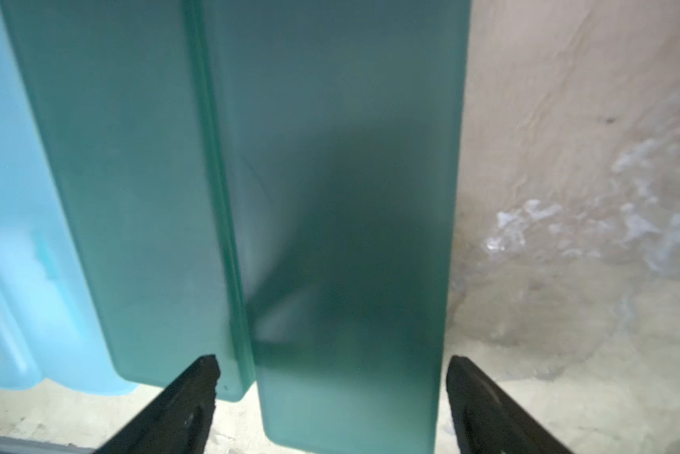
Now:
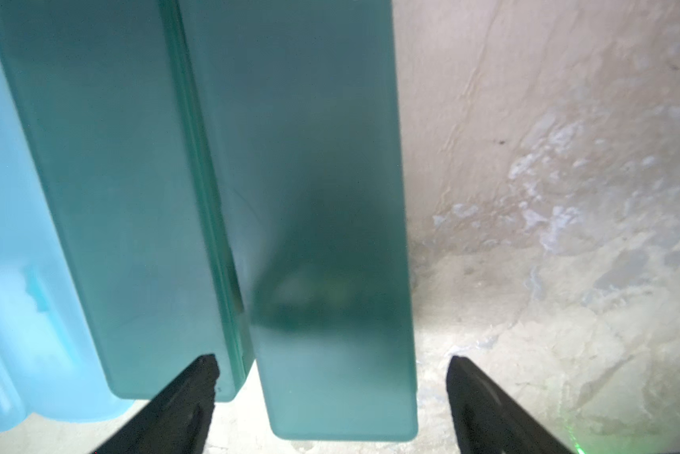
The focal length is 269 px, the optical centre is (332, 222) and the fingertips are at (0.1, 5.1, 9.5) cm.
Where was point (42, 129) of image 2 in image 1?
[40, 76]
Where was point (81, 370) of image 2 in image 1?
[88, 344]
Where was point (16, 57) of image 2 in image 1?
out of view
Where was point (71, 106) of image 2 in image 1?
[70, 49]
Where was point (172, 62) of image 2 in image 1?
[184, 3]
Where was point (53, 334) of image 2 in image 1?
[62, 304]
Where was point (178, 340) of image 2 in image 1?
[184, 329]
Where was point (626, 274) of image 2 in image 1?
out of view
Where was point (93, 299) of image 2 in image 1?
[97, 274]
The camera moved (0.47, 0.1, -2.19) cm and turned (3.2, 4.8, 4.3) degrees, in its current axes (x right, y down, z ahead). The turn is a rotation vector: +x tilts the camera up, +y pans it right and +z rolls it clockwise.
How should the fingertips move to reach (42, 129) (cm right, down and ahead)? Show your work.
In image 1: (40, 76)
Lens distortion: small
With the camera's turn undone = (40, 76) rotated by (-3.2, -4.8, -4.3) degrees = (-15, 106)
Shift in x = -15 - 42 = -57 px
Pixels from centre = -15 - 332 = -347 px
Depth = (focal length * move right - pixels from centre * move ahead) / shift = (269 * 0.47 - (-347) * (-2.19)) / (-57) = (126.43 - 759.93) / (-57) = -633.5 / (-57) = 11.1 cm
Right of the camera: about -12.0 cm
Down from the camera: about -3.6 cm
Offset = (right, down, depth) - fingertips = (-12.0, -3.6, 11.1) - (0.1, 5.1, 9.5) = (-12.1, -8.7, 1.6) cm
Would closing now pinch that exact spot? no
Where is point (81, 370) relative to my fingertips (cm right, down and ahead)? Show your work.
In image 1: (88, 344)
Lens distortion: small
With the camera's turn undone = (88, 344) rotated by (-3.2, -4.8, -4.3) degrees = (47, 395)
Shift in x = 47 - 81 = -34 px
Pixels from centre = 47 - 332 = -285 px
Depth = (focal length * move right - pixels from centre * move ahead) / shift = (269 * 0.47 - (-285) * (-2.19)) / (-34) = (126.43 - 624.15) / (-34) = -497.72 / (-34) = 14.6 cm
Right of the camera: about -13.7 cm
Down from the camera: about 7.5 cm
Offset = (right, down, depth) - fingertips = (-13.7, 7.5, 14.6) - (0.1, 5.1, 9.5) = (-13.8, 2.4, 5.1) cm
Would closing now pinch that exact spot? no
